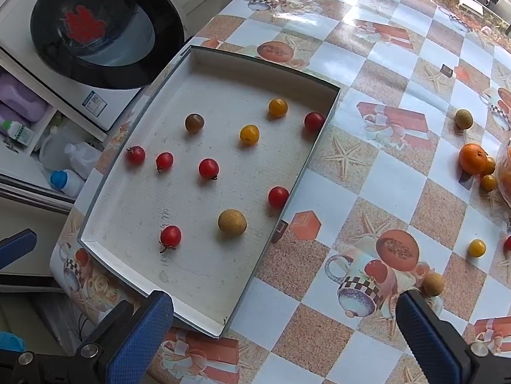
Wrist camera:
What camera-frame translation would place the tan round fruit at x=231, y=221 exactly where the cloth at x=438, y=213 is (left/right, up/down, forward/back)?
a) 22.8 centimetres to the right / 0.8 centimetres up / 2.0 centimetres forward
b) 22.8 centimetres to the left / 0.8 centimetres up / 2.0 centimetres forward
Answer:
a
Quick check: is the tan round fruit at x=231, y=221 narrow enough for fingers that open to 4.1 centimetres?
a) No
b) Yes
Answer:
b
